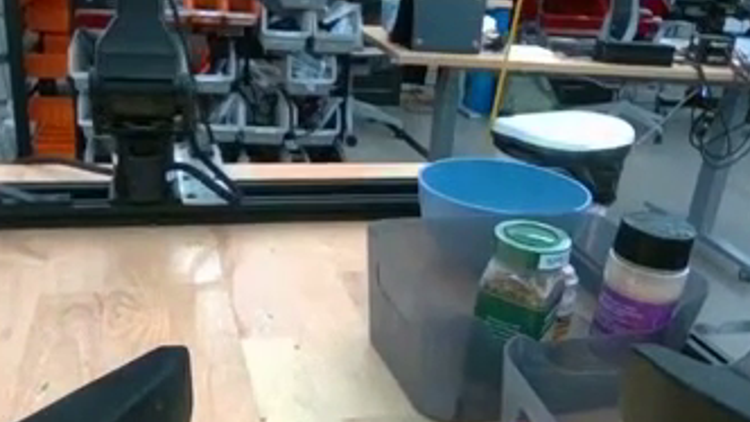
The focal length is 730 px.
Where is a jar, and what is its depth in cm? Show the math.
Position in the image: (647, 269)
Opposite edges: (632, 335), (660, 212)
Size in pixels = √((660 - 632)² + (335 - 212)²) = 126 px
True size ≈ 7.8 cm
Depth = focal length · true size / size in pixels = 730 · 7.8 / 126 = 45.2 cm
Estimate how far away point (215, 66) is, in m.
2.274
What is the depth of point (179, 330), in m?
0.513
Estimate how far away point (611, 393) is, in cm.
45.4
